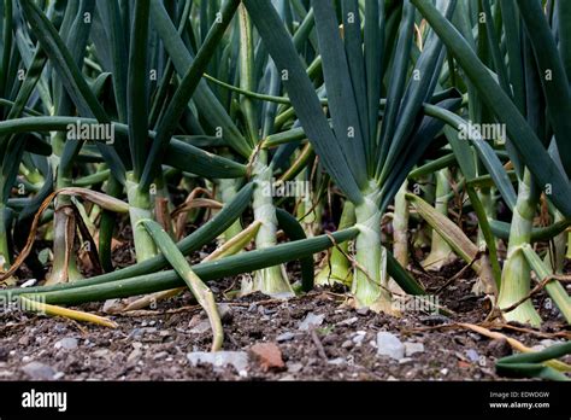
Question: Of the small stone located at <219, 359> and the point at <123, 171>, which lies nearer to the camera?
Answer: The small stone located at <219, 359> is closest.

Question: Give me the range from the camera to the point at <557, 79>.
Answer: Roughly 1058 mm.

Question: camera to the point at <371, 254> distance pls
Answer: It's roughly 1178 mm from the lens.

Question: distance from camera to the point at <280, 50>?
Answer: The camera is 1102 mm from the point at <280, 50>.

